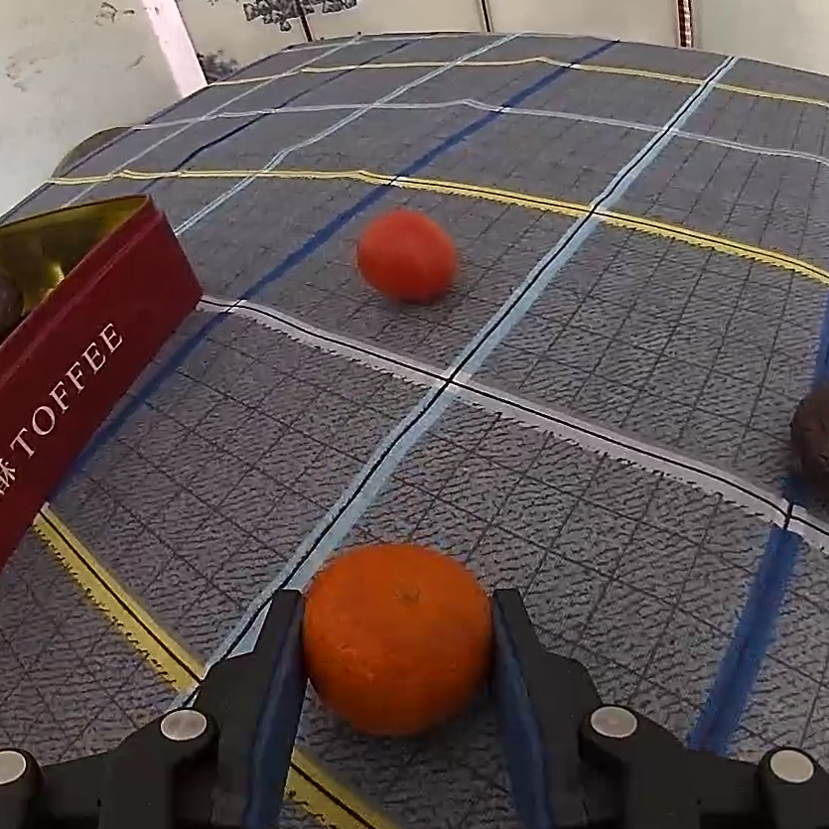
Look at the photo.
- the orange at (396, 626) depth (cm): 10.1
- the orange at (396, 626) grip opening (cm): 3.4
